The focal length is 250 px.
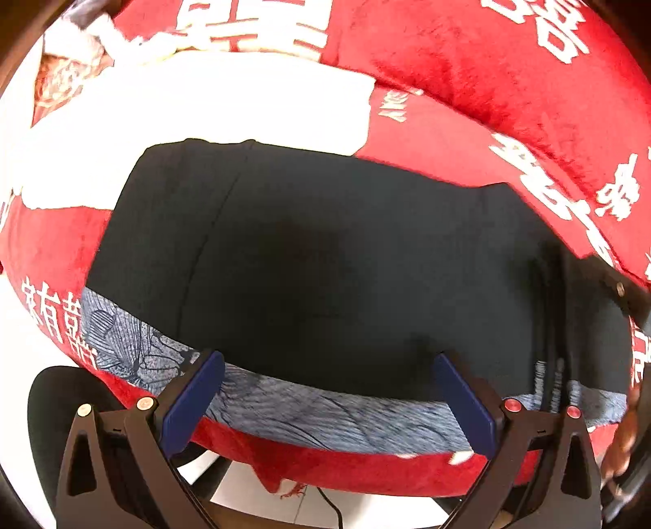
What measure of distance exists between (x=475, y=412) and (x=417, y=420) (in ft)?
0.130

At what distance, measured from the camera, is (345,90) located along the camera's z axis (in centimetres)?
27.4

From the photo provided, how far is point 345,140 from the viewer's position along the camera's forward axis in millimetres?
213

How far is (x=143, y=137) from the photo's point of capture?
185 millimetres

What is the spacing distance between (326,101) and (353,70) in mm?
142

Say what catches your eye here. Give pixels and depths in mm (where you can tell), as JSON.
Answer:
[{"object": "light floor", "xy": [265, 508]}, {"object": "grey patterned inner band", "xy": [309, 407]}, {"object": "red sofa seat", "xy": [447, 134], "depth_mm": 260}, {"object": "white cloth", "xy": [203, 106], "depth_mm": 216}]

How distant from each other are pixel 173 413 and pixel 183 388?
12 mm

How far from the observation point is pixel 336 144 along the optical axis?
0.682 ft

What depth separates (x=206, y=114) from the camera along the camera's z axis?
0.691ft

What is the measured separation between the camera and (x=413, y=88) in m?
0.308

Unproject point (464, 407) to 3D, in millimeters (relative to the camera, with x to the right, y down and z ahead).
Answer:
(50, 47, 74)

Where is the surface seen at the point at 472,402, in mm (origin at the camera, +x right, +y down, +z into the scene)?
(49, 42, 67)

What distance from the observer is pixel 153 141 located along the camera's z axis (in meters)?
0.186

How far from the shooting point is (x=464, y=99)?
289 millimetres

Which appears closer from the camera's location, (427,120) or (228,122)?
(228,122)

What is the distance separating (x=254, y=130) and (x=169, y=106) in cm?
14.2

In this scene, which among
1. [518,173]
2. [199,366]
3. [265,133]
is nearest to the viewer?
[199,366]

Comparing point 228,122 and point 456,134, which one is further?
point 456,134
